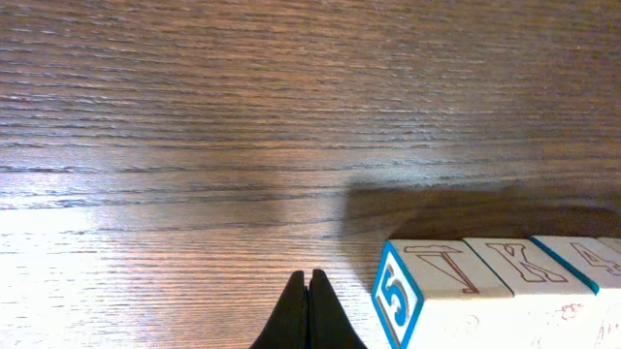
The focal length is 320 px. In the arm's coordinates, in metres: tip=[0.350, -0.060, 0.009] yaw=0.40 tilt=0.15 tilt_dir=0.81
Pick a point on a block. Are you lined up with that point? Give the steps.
Block: at (442, 301)
Going straight down, the gripper lands at: (302, 249)
Error right in the image ~ 0.038 m
Error up in the image ~ -0.001 m
Image right, in the arm's axes = (cos(yaw), sin(yaw)) = (cos(0.40), sin(0.40)) = (0.921, 0.389)
Image up, in the arm's axes = (-sin(yaw), cos(yaw)) = (-0.389, 0.921)
Move = error right * image right + error up * image up = 0.038 * (0.921, 0.389) + (-0.001) * (-0.389, 0.921) = (0.035, 0.014) m
Target = tip + move = (0.350, -0.060) + (0.035, 0.014) = (0.385, -0.046) m
Distance to move = sqrt(0.035**2 + 0.014**2) = 0.038 m
Lined up (within 0.02 m)? 0.038 >= 0.02, so no
